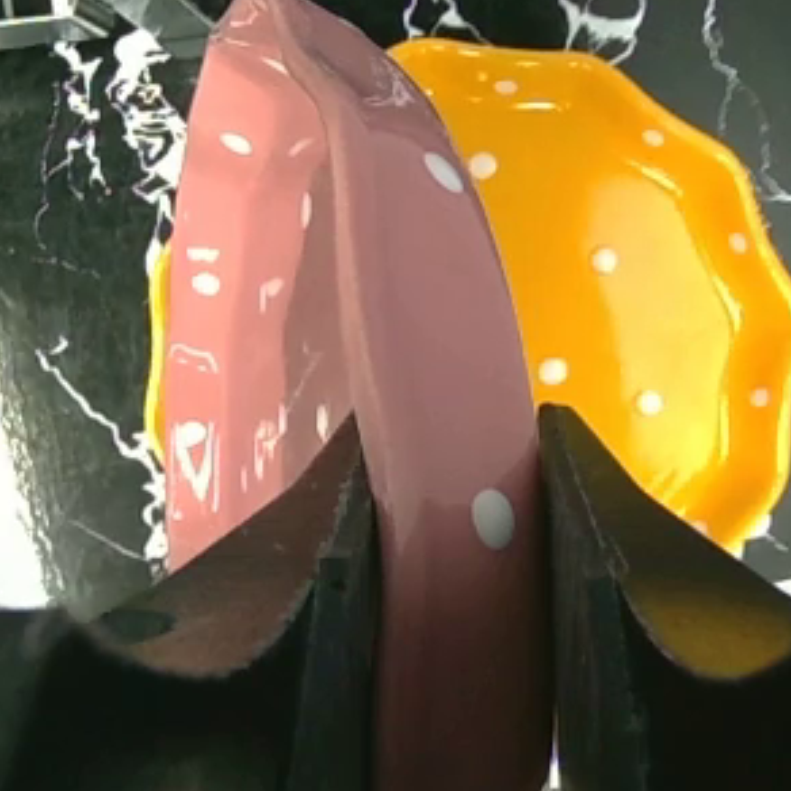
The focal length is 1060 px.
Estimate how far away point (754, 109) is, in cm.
33.8
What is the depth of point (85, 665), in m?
0.040
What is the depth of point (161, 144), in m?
0.332
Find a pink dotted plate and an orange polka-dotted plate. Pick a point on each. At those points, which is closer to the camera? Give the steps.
Pink dotted plate: at (375, 223), depth ≈ 12.2 cm
Orange polka-dotted plate: at (659, 302), depth ≈ 32.9 cm
Compare the depths: 12.2 < 32.9
Closer: pink dotted plate
